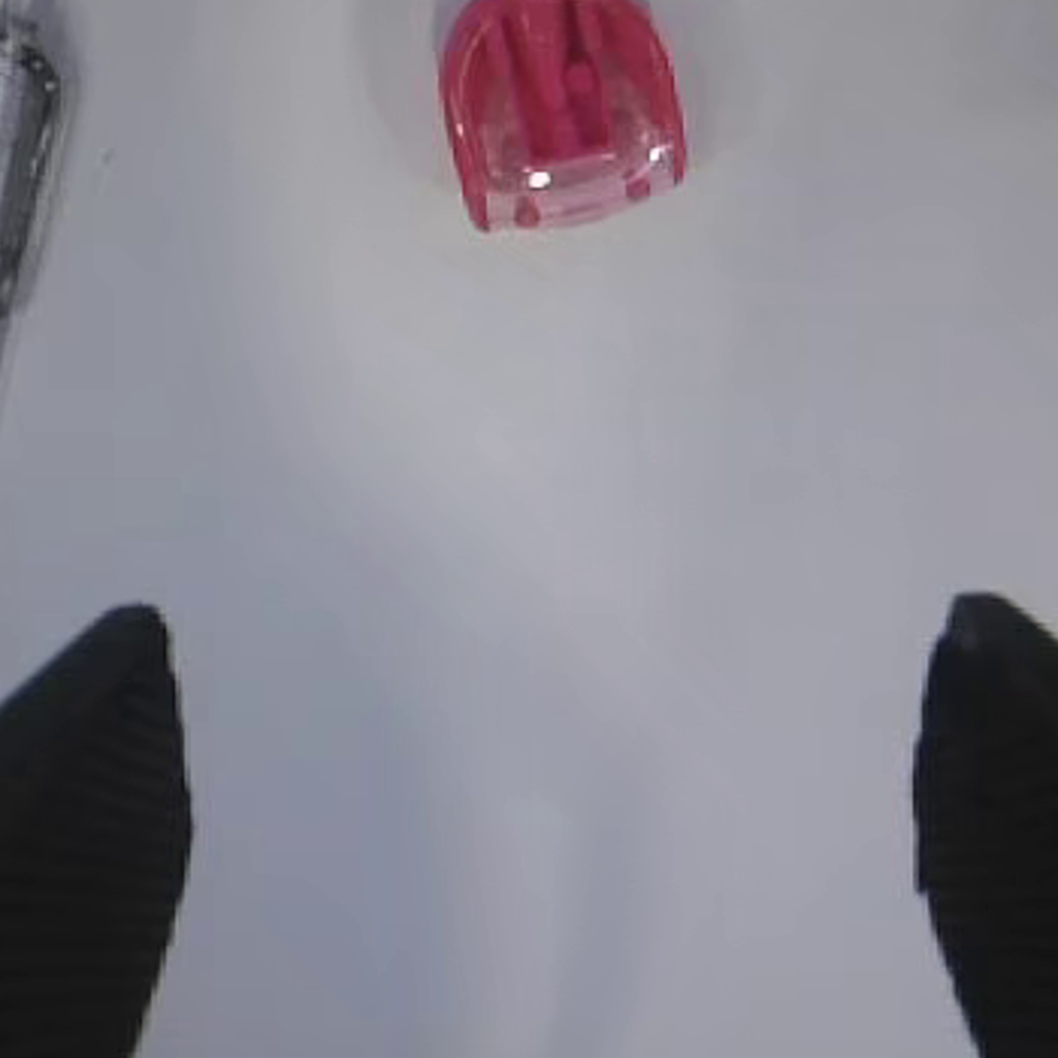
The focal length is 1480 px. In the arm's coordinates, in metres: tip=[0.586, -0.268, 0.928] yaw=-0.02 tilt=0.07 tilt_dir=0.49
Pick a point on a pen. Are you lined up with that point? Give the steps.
Pen: pixel (4, 89)
Where the gripper would land: (482, 198)
Gap right in the image: about -0.072 m
Gap up in the image: about 0.018 m
Image right, in the arm's axes = (cos(yaw), sin(yaw)) = (cos(-0.02), sin(-0.02)) = (1.000, -0.020)
Image up, in the arm's axes = (-sin(yaw), cos(yaw)) = (0.020, 1.000)
Move = gap right * image right + gap up * image up = -0.072 * (1.000, -0.020) + 0.018 * (0.020, 1.000) = (-0.072, 0.019) m
Goal = tip + move = (0.586, -0.268) + (-0.072, 0.019) = (0.514, -0.249) m
Length of the move = sqrt((-0.072)^2 + 0.019^2) = 0.074 m
Lined up (within 0.02 m)? 0.074 >= 0.02, so no
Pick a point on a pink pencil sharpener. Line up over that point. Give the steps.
Pink pencil sharpener: pixel (557, 74)
Where the gripper would land: (482, 198)
Gap right in the image: about 0.012 m
Gap up in the image: about 0.020 m
Image right, in the arm's axes = (cos(yaw), sin(yaw)) = (cos(-0.02), sin(-0.02)) = (1.000, -0.020)
Image up, in the arm's axes = (-sin(yaw), cos(yaw)) = (0.020, 1.000)
Move = gap right * image right + gap up * image up = 0.012 * (1.000, -0.020) + 0.020 * (0.020, 1.000) = (0.012, 0.020) m
Goal = tip + move = (0.586, -0.268) + (0.012, 0.020) = (0.598, -0.248) m
Length of the move = sqrt(0.012^2 + 0.020^2) = 0.023 m
Lined up to begin with (within 0.02 m)? 0.023 >= 0.02, so no
